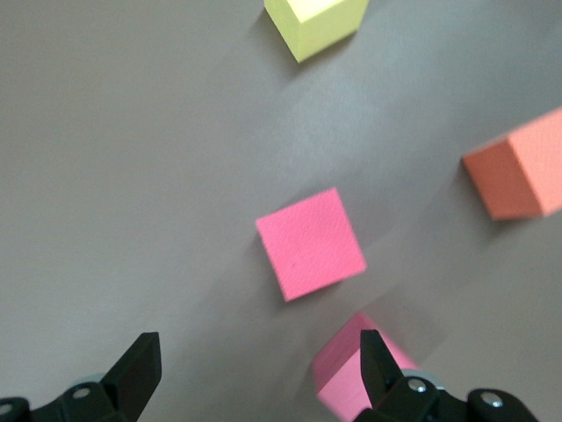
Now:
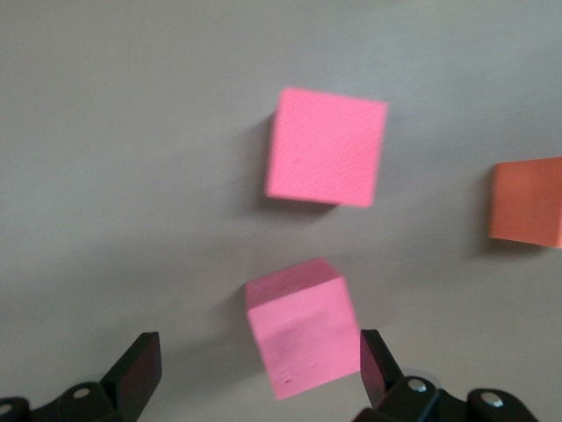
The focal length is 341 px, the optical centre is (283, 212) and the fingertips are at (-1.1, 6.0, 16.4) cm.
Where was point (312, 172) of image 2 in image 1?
[309, 267]
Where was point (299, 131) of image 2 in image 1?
[283, 244]
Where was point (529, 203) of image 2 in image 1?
[503, 182]
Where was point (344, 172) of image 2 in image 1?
[333, 254]
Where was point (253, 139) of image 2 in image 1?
[257, 250]
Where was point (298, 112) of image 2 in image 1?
[275, 232]
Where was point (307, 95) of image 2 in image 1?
[274, 215]
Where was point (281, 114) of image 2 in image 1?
[264, 239]
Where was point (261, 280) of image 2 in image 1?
[322, 356]
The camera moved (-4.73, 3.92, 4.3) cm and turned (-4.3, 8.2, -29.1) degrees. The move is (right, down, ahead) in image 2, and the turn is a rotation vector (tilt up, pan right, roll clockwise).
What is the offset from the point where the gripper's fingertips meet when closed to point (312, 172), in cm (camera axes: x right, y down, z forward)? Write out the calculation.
Match in image 1: (309, 267)
Lens distortion: small
With the camera's turn undone = (309, 267) rotated by (4.3, -8.2, 29.1) degrees = (239, 236)
Disparity in x = 239 - 312 = -73 px
Pixels from centre = 239 - 283 = -44 px
Depth = (focal length × move right - pixels from centre × move ahead) / disparity = (341 × (-4.73) - (-44) × 4.3) / (-73) = (-1612.93 - (-189.2)) / (-73) = -1423.73 / (-73) = 19.5 cm
Right of the camera = (x - centre x) × depth / focal length = (312 - 283) × 19.5 / 341 = 1.7 cm
Down from the camera = (y - centre y) × depth / focal length = (172 - 212) × 19.5 / 341 = -2.3 cm
From the fingertips = (right, down, depth) - fingertips = (1.7, -2.3, 19.5) - (-1.1, 6.0, 16.4) = (2.8, -8.3, 3.1) cm
Would closing now pinch that exact spot? no
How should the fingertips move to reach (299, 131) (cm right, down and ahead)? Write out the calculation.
Match in image 1: (283, 244)
Lens distortion: small
With the camera's turn undone = (283, 244) rotated by (4.3, -8.2, 29.1) degrees = (227, 203)
Disparity in x = 227 - 299 = -72 px
Pixels from centre = 227 - 283 = -56 px
Depth = (focal length × move right - pixels from centre × move ahead) / disparity = (341 × (-4.73) - (-56) × 4.3) / (-72) = (-1612.93 - (-240.8)) / (-72) = -1372.13 / (-72) = 19.1 cm
Right of the camera = (x - centre x) × depth / focal length = (299 - 283) × 19.1 / 341 = 0.9 cm
Down from the camera = (y - centre y) × depth / focal length = (131 - 212) × 19.1 / 341 = -4.5 cm
From the fingertips = (right, down, depth) - fingertips = (0.9, -4.5, 19.1) - (-1.1, 6.0, 16.4) = (2.0, -10.5, 2.7) cm
Would closing now pinch that exact spot? no
